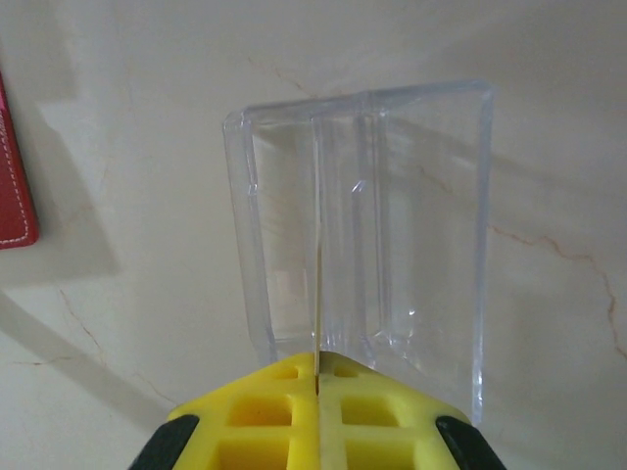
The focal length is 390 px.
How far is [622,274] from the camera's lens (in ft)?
0.553

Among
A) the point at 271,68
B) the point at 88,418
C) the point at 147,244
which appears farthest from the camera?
the point at 88,418

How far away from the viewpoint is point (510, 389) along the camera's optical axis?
18.5 cm

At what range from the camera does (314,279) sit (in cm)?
17.4

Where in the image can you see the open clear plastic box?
(411,215)

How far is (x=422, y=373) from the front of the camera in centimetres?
18.4

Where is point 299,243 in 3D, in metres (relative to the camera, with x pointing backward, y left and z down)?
(-0.170, 0.005, 0.004)

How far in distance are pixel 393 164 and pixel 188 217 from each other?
0.300 feet

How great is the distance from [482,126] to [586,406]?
0.147 meters

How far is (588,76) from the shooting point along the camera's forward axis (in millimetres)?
149

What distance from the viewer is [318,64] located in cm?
15.2

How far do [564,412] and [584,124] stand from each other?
0.137m

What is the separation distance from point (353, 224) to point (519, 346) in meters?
0.098

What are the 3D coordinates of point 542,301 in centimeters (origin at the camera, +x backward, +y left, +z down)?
(-17.3, -10.4, 3.0)

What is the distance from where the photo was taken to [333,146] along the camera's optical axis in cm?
15.9

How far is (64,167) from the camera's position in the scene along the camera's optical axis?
6.54 inches

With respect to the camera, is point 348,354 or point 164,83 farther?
point 348,354

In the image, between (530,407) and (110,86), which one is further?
(530,407)
